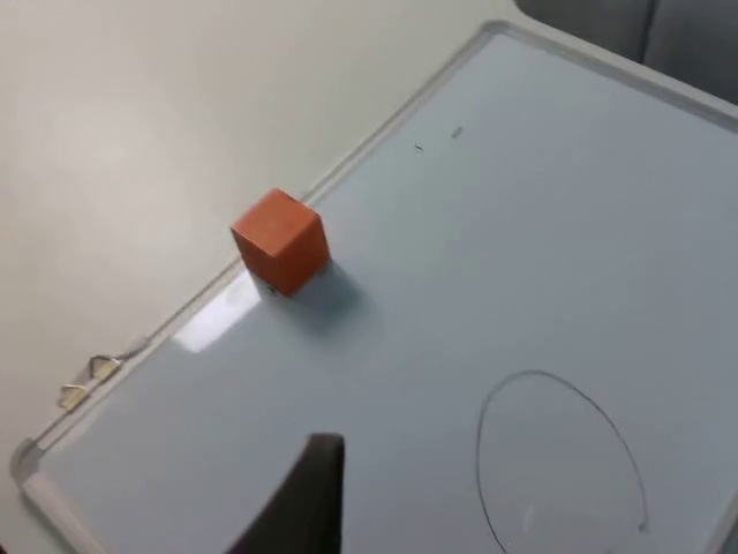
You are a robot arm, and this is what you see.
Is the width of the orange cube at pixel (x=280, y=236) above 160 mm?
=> No
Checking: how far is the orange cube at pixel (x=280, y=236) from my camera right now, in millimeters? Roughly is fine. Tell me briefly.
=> 508 mm or so.
